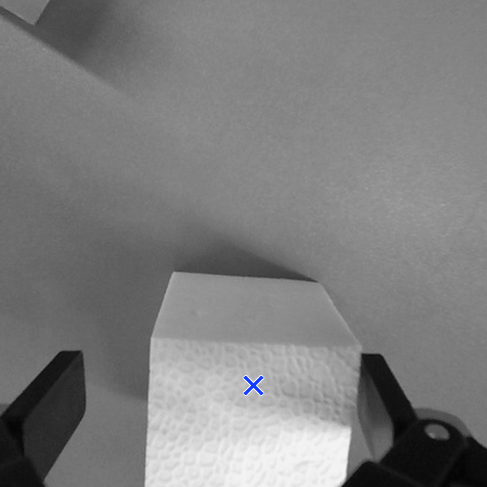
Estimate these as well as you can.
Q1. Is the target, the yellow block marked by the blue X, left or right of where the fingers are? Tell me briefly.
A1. Right!

